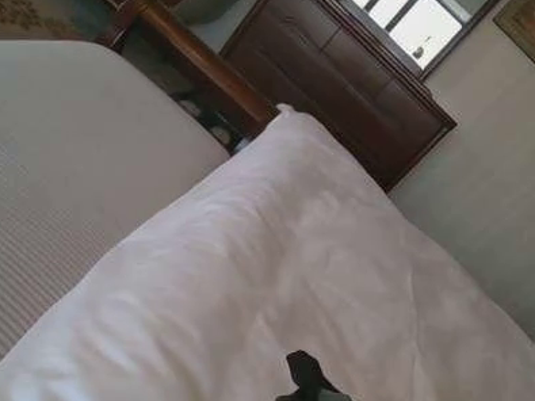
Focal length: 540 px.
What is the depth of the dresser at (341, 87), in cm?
270.7
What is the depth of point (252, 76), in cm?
276.2
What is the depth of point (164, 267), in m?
0.493
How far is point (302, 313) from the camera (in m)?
0.566
